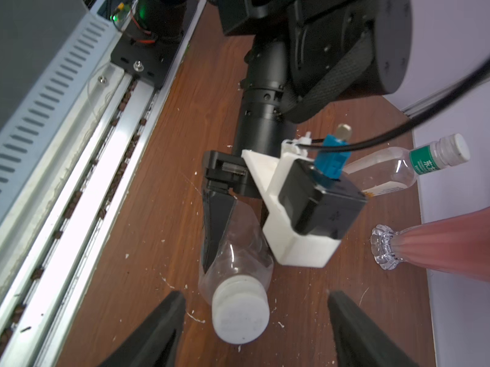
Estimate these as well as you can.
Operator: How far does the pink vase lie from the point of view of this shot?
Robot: 32.8 centimeters
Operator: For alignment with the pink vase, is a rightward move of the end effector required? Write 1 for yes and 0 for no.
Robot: 1
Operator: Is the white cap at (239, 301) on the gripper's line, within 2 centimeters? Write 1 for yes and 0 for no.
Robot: 0
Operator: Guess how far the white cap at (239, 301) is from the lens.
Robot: 14.1 centimeters
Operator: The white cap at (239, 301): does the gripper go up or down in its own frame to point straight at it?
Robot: down
